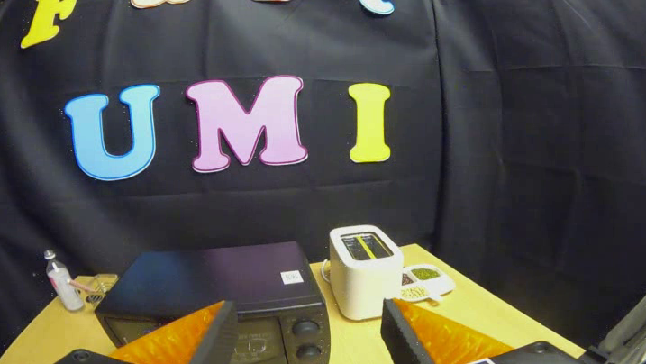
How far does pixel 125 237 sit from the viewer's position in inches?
31.13

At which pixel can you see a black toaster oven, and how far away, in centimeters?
[230, 269], 43.6 centimeters

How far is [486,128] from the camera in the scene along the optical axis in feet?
3.375

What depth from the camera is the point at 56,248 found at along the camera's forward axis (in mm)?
679

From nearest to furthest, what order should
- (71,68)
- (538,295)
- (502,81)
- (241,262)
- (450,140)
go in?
(241,262) < (71,68) < (538,295) < (502,81) < (450,140)

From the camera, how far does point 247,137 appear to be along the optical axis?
35.51 inches

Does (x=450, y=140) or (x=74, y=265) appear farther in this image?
(x=450, y=140)

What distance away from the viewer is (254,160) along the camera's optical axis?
91.5cm

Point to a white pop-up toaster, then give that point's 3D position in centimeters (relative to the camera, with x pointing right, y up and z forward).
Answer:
[364,271], at (7.8, -19.0, 52.1)

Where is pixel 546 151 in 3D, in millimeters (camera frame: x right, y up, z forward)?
(778, 121, 803)

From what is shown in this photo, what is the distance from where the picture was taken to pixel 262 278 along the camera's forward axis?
40.9cm

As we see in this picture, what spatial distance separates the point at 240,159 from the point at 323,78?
427mm

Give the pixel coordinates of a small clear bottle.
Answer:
[63, 281]

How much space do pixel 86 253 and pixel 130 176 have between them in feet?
1.185

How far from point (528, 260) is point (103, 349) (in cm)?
130.3

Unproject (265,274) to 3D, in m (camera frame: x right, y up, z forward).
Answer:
(-0.086, -0.162, 0.424)

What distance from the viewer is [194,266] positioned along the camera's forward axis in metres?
0.447

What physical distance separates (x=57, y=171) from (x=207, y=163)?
0.544 metres

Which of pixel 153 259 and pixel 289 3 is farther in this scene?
pixel 289 3

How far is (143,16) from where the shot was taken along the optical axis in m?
0.718
